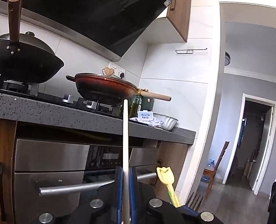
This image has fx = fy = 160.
Where along the depth axis is the chopstick at column 125, row 139, counting from the camera? Measure in inches.
It's about 5.7 inches away.
From the camera's point of view, which is nearer: the spot at pixel column 169, row 214 or the spot at pixel column 14, row 41?
Should be the spot at pixel column 169, row 214.
The spot at pixel column 19, row 30 is it farther from camera than the spot at pixel column 117, row 185?
Yes.
depth from camera for the spot at pixel column 64, row 33
Measure in inches.
Looks like 31.0 inches.
Need the farther of the spot at pixel column 72, row 7 and the spot at pixel column 0, row 70 from the camera.
My answer is the spot at pixel column 72, row 7.
